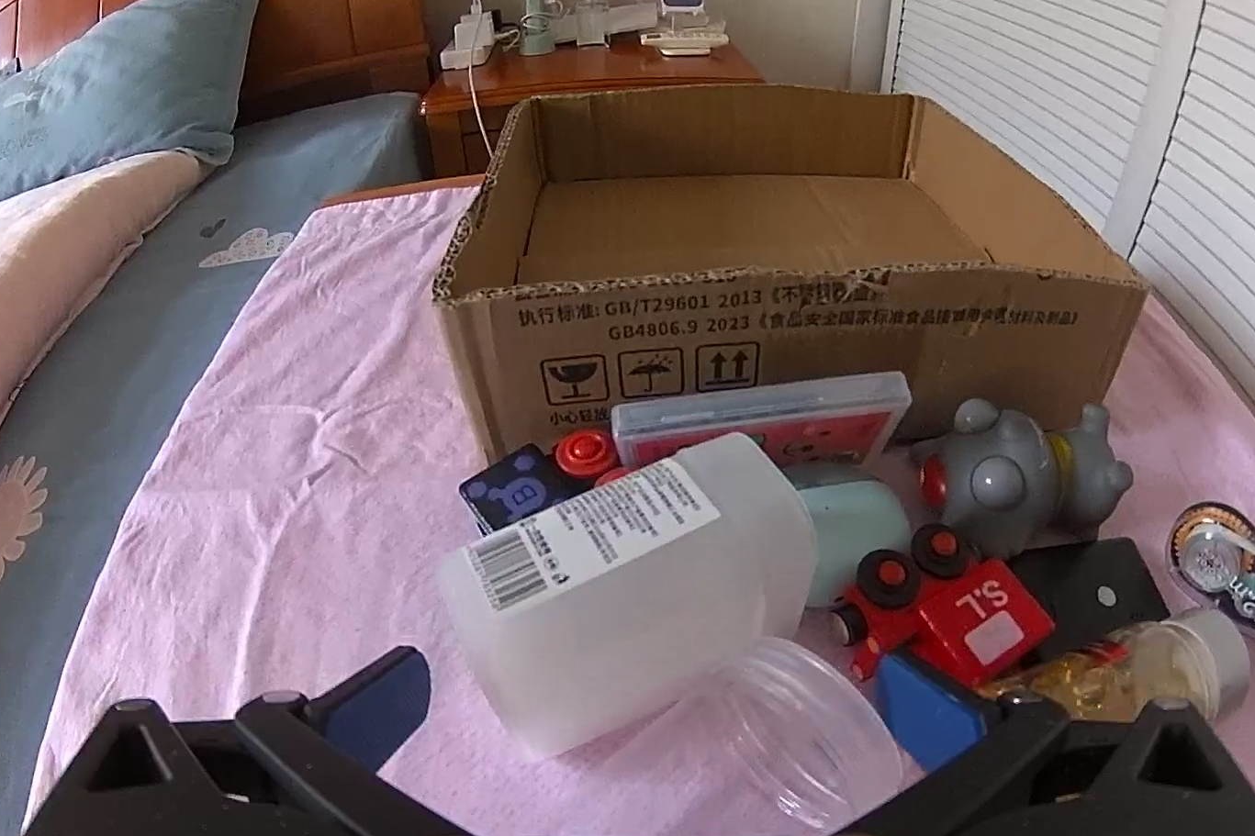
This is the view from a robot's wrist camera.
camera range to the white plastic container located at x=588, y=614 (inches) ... 6
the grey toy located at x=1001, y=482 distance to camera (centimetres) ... 20
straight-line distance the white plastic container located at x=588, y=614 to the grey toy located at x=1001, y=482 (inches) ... 5
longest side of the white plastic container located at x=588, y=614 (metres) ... 0.08
